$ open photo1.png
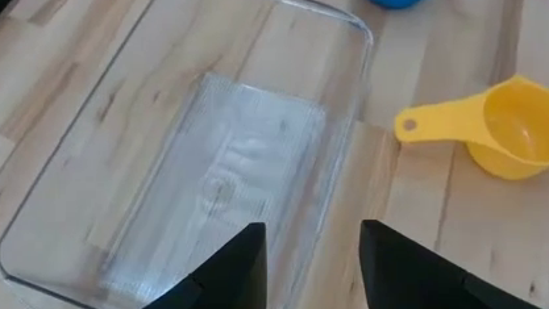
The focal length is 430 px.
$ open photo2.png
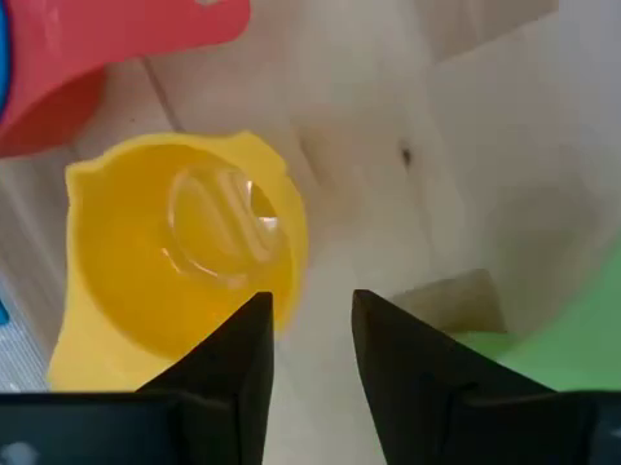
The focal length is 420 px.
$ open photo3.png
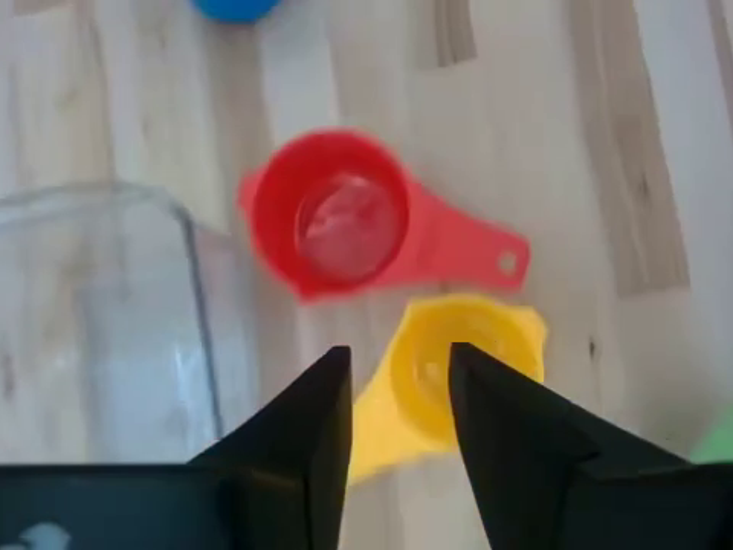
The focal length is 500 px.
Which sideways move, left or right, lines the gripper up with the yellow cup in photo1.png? Right
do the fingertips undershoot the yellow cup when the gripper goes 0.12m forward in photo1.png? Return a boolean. True
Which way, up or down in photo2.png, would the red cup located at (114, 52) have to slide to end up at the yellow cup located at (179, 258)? Down
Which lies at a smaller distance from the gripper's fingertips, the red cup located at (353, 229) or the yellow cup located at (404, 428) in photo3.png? The yellow cup
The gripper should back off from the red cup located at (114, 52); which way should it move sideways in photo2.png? Right
